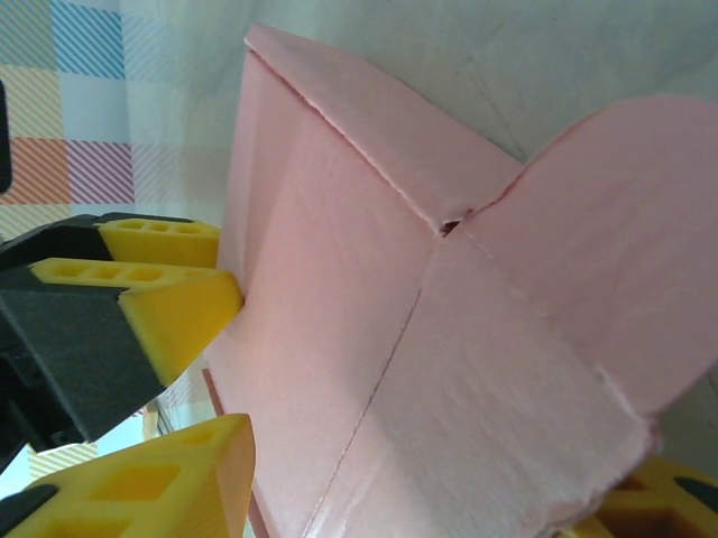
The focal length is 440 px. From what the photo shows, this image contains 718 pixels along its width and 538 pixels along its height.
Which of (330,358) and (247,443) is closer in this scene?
(247,443)

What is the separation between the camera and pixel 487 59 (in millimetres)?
110

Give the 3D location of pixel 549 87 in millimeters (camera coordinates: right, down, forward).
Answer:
(44, -41, 98)

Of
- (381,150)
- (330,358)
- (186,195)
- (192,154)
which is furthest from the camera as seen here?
(186,195)

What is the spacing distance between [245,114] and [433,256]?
0.094 metres

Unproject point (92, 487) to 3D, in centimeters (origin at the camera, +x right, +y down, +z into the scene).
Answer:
(-3.8, 3.2, 6.4)

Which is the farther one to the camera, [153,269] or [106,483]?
[153,269]

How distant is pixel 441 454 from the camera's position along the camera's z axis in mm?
78

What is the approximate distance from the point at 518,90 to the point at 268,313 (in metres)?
0.094

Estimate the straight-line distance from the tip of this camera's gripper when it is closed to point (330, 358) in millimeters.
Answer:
23

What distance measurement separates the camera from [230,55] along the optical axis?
0.256 m

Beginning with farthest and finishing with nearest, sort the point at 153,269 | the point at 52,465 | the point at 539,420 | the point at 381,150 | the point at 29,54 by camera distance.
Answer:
1. the point at 52,465
2. the point at 29,54
3. the point at 153,269
4. the point at 381,150
5. the point at 539,420

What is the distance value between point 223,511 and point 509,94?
0.354 feet

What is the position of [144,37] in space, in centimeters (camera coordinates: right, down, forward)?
(-21.6, -24.1, 45.1)

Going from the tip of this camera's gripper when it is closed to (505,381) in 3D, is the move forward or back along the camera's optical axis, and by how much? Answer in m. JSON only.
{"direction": "back", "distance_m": 0.028}

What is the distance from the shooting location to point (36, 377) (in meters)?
0.139

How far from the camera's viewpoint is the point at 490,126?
0.112m

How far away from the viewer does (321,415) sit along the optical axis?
4.59 inches

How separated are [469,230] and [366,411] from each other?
5.0 cm

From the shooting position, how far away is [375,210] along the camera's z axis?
89mm

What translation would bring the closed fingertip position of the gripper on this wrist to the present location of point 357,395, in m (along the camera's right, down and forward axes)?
(-0.001, -0.007, 0.008)

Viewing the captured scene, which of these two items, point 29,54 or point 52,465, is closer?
point 29,54

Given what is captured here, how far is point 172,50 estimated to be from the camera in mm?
363

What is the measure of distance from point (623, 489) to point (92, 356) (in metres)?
0.138

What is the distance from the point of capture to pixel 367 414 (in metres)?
0.098

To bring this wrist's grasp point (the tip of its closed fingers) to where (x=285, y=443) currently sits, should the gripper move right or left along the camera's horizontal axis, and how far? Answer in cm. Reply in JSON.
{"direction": "left", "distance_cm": 2.3}
